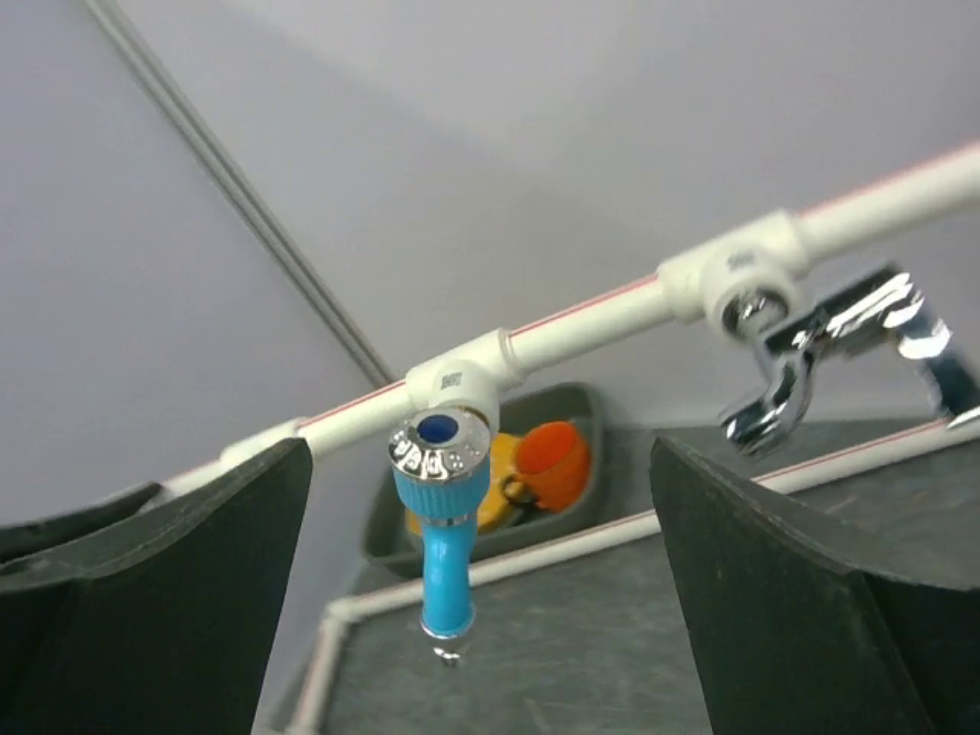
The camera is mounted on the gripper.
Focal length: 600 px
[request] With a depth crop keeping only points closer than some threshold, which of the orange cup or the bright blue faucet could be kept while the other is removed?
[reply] the bright blue faucet
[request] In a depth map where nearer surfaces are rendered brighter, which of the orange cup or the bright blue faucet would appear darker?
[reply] the orange cup
